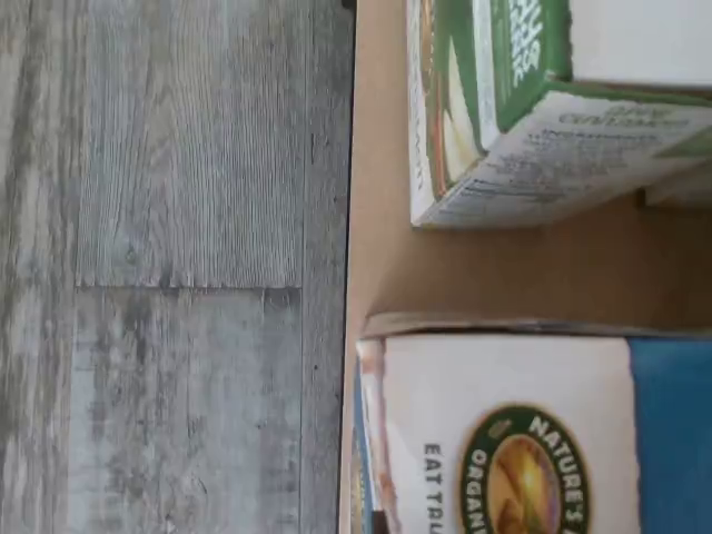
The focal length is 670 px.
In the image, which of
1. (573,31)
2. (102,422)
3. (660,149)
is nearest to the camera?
(573,31)

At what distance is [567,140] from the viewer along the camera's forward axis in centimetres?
14.9

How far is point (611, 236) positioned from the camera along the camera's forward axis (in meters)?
0.319

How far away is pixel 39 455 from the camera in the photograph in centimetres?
38.7

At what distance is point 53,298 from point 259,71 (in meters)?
0.180

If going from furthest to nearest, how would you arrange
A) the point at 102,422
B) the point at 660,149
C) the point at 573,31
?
1. the point at 102,422
2. the point at 660,149
3. the point at 573,31

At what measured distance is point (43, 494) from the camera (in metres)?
0.385

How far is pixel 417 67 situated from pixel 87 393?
26.5 cm

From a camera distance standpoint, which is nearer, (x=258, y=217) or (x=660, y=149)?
(x=660, y=149)

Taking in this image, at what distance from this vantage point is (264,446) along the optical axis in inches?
15.33

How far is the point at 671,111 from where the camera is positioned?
0.127m

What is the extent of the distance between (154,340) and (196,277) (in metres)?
0.044

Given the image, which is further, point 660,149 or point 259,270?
point 259,270

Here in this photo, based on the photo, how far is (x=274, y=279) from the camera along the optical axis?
0.395 m

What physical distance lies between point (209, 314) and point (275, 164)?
97 mm

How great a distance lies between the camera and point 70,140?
399 mm

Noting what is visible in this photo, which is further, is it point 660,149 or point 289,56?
point 289,56

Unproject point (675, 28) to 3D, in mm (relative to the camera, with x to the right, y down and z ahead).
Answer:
(55, -44, 119)

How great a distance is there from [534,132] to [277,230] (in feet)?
0.879

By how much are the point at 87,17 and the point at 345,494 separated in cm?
31.5

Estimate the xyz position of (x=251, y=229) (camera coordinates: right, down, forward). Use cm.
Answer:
(-6.7, -2.9, 39.7)

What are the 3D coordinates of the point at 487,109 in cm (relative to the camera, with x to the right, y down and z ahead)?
(2.9, -4.0, 15.8)

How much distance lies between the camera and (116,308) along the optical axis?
39.3 cm
